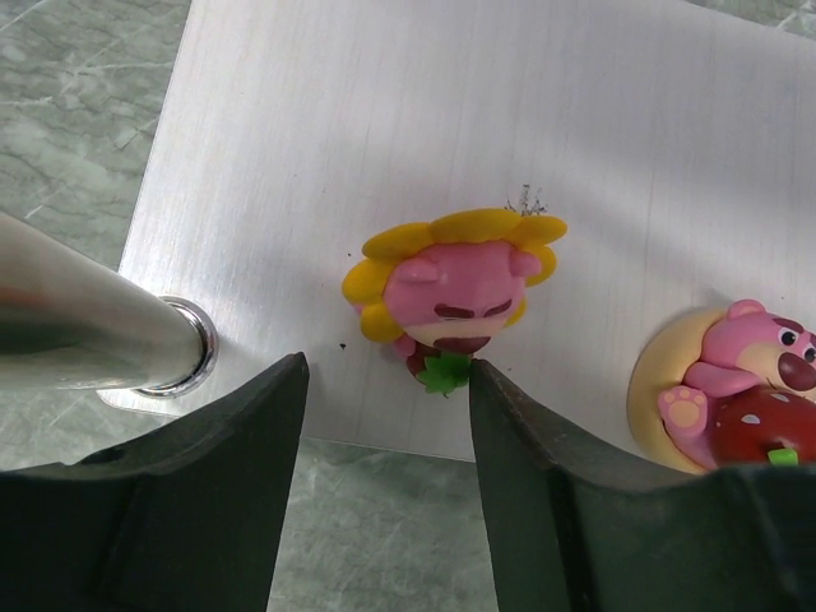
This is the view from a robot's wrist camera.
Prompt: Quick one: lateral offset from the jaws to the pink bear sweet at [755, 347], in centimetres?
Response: right 11.3 cm

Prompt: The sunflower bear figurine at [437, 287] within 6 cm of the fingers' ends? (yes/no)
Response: yes

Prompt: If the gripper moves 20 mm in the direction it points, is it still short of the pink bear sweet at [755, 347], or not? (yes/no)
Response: no

